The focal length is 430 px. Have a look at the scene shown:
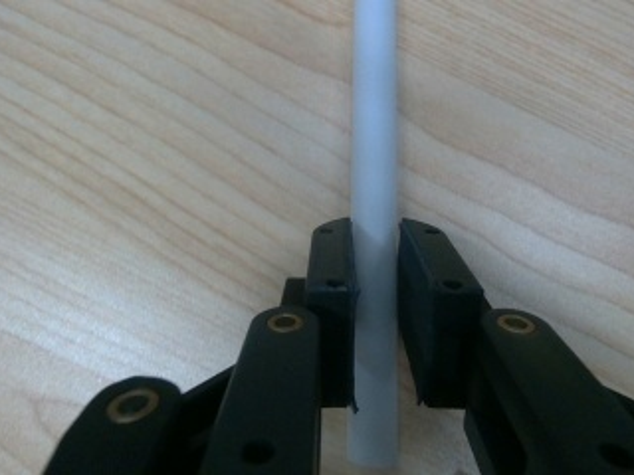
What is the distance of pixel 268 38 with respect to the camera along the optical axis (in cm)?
12.5

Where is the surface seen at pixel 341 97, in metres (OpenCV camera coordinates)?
(0.007, -0.039, 0.121)

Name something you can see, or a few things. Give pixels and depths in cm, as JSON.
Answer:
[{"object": "table", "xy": [111, 147], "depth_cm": 12.0}, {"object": "white stick", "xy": [373, 119], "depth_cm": 9.6}]

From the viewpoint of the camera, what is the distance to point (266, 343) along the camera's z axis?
0.066 meters

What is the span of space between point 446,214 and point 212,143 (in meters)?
0.067

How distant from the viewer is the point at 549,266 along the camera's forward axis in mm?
111

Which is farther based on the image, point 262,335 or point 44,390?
point 44,390

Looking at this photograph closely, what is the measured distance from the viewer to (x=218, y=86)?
12.3 cm

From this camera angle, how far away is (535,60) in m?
0.121

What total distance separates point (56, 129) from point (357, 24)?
0.087 metres

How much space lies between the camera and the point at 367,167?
9.7 centimetres

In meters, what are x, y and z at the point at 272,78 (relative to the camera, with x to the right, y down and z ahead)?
(-0.013, -0.045, 0.123)

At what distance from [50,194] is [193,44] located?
0.058 metres

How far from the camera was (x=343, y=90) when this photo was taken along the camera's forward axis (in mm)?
121

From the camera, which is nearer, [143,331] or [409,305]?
[409,305]

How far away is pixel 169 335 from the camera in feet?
0.366

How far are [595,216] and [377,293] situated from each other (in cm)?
6.8
